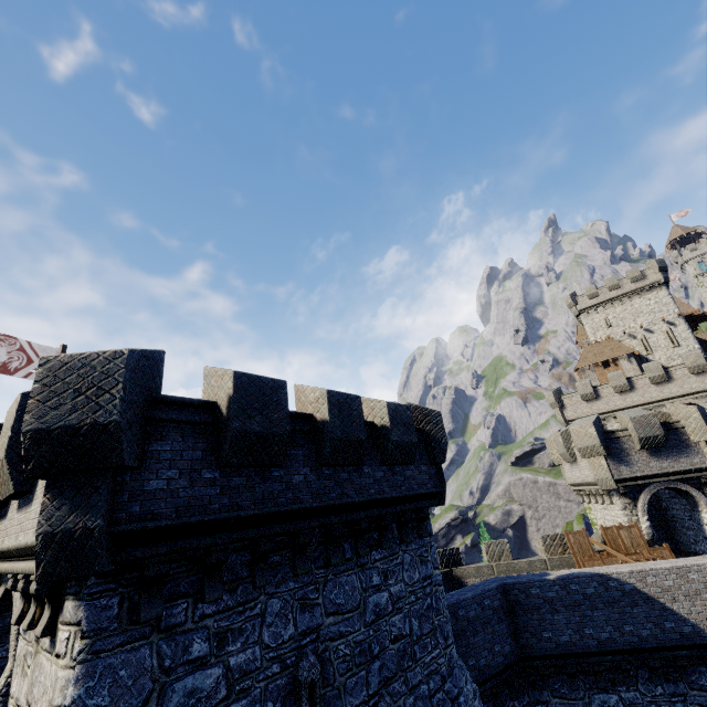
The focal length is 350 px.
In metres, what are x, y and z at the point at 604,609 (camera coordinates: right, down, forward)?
(10.14, 10.32, 14.27)

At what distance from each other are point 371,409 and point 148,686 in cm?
744

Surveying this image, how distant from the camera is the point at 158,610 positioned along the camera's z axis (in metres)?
5.41

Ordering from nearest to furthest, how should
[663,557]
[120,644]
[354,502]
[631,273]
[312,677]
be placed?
[120,644] → [312,677] → [354,502] → [663,557] → [631,273]

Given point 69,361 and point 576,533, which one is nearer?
point 69,361

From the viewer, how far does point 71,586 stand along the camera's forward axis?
5.26 meters

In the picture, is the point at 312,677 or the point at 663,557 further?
the point at 663,557

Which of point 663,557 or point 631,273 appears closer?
point 663,557

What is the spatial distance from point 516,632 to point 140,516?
16.2m

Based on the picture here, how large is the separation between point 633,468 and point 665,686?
931 cm

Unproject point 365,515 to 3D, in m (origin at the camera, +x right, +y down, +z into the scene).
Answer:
(0.30, 4.15, 9.07)

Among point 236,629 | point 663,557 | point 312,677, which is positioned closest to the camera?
point 236,629

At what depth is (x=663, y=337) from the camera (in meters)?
44.4

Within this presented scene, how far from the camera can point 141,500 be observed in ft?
18.0

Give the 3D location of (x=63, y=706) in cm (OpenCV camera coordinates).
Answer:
(-381, 464, 465)

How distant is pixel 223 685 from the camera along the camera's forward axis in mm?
5859

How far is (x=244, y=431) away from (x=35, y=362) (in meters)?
11.1

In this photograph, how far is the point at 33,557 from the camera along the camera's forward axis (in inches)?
222

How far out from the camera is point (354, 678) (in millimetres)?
7672

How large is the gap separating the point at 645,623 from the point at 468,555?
203 ft

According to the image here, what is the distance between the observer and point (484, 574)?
61.7ft

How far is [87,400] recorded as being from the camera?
207 inches

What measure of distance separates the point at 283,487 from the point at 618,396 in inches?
1586
